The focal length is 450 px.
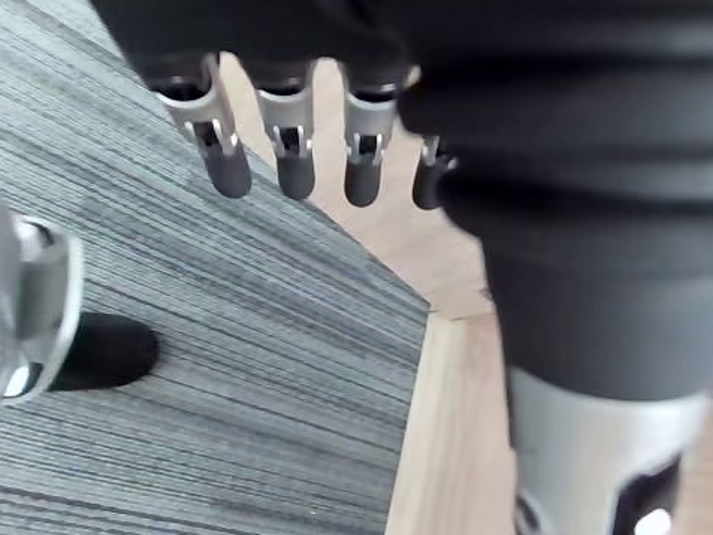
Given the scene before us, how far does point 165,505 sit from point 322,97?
0.386 meters

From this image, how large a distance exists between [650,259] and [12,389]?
24.0cm

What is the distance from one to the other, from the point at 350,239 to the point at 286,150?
42.4 centimetres

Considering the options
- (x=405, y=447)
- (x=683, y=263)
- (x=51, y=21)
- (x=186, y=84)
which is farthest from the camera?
(x=405, y=447)

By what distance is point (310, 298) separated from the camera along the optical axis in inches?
20.99

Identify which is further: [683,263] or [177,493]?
[177,493]

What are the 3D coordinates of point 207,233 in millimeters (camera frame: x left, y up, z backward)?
(159, 36, -484)

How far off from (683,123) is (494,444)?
582 mm

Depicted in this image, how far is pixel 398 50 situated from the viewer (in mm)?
61

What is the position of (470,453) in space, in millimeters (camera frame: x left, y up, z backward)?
(-136, -223, -533)

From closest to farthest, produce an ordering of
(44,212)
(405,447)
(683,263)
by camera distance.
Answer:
(683,263), (44,212), (405,447)

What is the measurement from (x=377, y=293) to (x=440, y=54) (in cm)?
54.2

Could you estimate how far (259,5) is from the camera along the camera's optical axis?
0.195 ft

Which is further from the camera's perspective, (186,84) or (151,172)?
(151,172)

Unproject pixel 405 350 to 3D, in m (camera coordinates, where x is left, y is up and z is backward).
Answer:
(-0.065, -0.110, -0.593)

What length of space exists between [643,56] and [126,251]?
47.0cm

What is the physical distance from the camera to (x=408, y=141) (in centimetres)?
37.0

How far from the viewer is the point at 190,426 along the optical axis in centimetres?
43.3

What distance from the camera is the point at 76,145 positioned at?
0.438 m

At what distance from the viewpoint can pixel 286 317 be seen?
1.675 feet

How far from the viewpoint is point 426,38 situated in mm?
48

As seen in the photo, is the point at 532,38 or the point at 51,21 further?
the point at 51,21

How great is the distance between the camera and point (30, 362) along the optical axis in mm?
200
